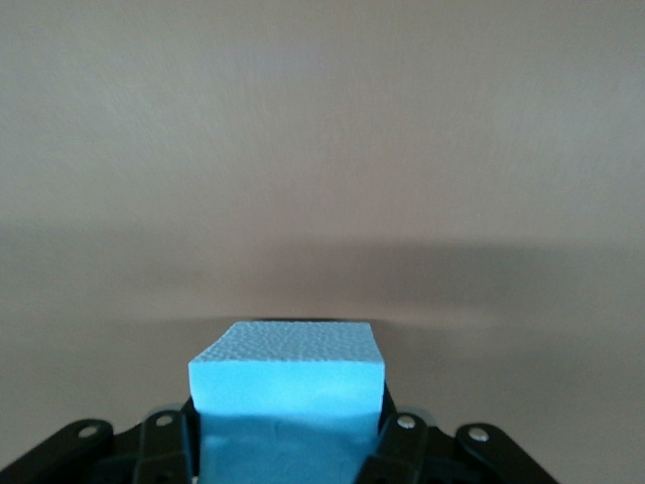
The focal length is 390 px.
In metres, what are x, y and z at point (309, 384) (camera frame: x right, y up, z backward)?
(-0.005, -0.043, -0.119)

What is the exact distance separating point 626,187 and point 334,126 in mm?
135

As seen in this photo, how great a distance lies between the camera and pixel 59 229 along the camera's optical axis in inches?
7.03

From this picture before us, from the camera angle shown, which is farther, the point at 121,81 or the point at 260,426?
the point at 121,81

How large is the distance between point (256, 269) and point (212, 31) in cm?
10.6

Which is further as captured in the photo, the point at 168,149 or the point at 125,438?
the point at 168,149

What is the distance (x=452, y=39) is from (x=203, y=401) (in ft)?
0.56

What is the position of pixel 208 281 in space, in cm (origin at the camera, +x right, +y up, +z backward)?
(-5.5, -1.8, -18.2)

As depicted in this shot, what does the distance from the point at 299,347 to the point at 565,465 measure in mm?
162

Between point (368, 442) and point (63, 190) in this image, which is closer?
point (368, 442)

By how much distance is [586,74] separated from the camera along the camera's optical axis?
0.553 feet

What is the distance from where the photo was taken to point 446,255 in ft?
0.59

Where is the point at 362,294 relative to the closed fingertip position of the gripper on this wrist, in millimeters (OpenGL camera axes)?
(28, 36, -19)

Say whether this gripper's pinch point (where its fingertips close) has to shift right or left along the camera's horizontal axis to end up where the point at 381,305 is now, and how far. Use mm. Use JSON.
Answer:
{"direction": "right", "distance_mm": 37}

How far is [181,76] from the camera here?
0.555ft

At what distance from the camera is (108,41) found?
167mm

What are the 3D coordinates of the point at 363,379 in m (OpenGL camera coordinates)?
(0.012, -0.042, -0.120)

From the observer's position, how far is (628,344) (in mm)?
186

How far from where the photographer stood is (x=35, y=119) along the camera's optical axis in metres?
0.17

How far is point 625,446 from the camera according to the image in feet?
0.63

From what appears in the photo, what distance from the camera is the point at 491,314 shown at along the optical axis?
7.24 inches

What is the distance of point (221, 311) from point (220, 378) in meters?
0.07

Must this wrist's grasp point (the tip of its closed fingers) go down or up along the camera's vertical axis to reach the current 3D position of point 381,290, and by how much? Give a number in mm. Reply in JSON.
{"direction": "up", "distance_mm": 38}

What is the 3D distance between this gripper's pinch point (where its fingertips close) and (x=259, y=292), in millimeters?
46

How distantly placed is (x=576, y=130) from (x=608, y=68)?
0.03 meters
